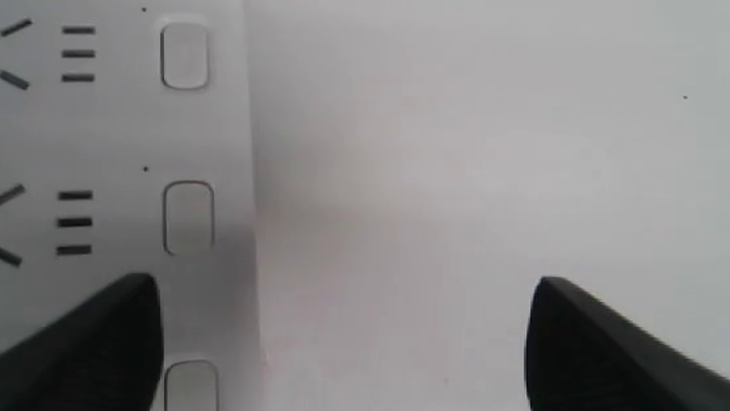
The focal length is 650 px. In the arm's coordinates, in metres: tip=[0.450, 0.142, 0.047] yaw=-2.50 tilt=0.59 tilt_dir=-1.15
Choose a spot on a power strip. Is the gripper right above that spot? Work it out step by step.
Power strip: at (95, 158)
Where the gripper would land: (304, 343)
Offset right in the picture ≈ -0.055 m
Offset up in the picture ≈ 0.043 m
Picture right, in the arm's axes = (cos(yaw), sin(yaw)) = (cos(-2.50), sin(-2.50)) = (-0.801, -0.598)
Picture up, in the arm's axes = (-sin(yaw), cos(yaw)) = (0.598, -0.801)
Move = offset right × picture right + offset up × picture up = -0.055 × (-0.801, -0.598) + 0.043 × (0.598, -0.801) = (0.070, -0.002) m
Target = tip + move = (0.450, 0.142) + (0.070, -0.002) = (0.520, 0.140) m
Length of the move = √(0.070² + (-0.002)²) = 0.070 m
Lined up (within 0.02 m)? 0.070 ≥ 0.02, so no
